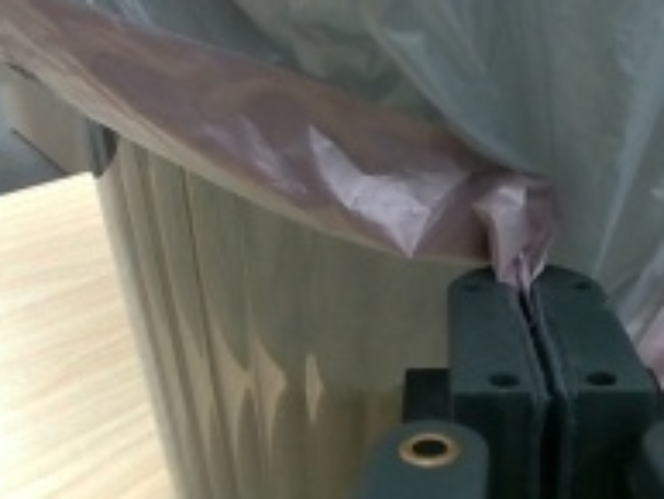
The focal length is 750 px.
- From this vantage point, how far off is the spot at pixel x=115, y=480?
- About 30.6 cm.
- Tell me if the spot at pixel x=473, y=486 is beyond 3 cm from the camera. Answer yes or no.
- Yes.
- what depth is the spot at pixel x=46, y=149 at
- About 200.4 cm.
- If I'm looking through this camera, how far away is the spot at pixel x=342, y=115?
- About 10.8 cm.
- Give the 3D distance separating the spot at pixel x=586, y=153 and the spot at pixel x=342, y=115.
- About 3.7 cm.
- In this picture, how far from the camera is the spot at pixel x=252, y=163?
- About 10.4 cm.
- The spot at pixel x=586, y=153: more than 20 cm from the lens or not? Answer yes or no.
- No.
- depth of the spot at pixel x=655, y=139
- About 10.6 cm.
